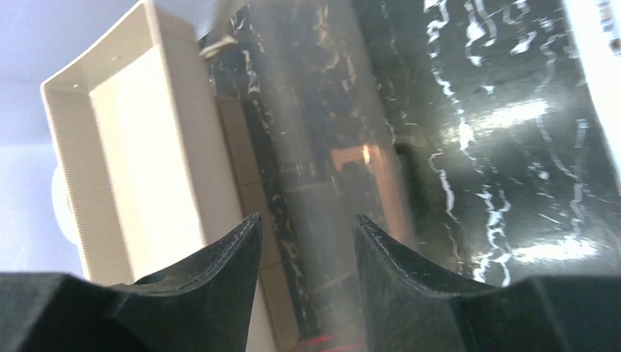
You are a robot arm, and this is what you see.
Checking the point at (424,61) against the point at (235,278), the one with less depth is the point at (235,278).
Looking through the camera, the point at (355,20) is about sixteen inches away.
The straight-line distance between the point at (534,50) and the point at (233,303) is fourteen inches.
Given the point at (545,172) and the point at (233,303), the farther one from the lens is the point at (545,172).
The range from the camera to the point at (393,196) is sixteen inches.
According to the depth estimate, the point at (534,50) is twelve inches from the camera.
